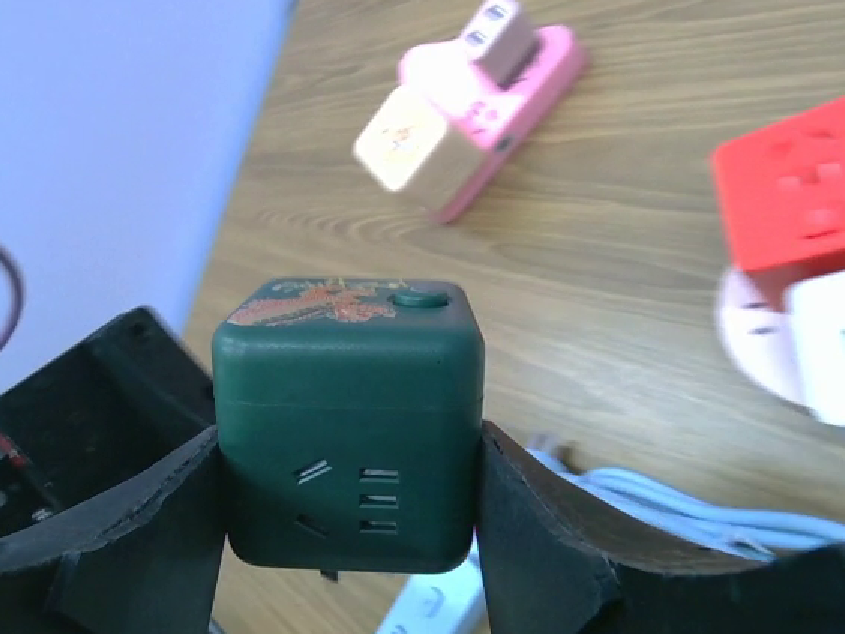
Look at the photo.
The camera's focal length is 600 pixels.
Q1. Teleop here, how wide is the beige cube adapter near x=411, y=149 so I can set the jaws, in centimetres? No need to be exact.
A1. Best guess: 8 cm.

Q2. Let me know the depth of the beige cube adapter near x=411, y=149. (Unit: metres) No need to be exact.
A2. Maybe 0.38 m.

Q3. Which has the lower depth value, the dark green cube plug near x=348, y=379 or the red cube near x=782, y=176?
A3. That would be the dark green cube plug.

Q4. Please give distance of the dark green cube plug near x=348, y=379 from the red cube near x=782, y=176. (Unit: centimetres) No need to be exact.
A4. Estimated: 21 cm.

